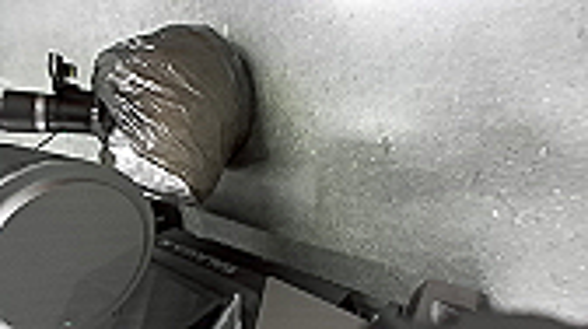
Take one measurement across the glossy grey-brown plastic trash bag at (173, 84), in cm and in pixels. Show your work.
True size ≈ 24.2 cm
Endpoints: (173, 26), (173, 190)
Apparent size = 190 - 26 = 164 px
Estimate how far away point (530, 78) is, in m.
0.332
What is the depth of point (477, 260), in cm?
37.6
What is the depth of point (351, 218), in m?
0.463
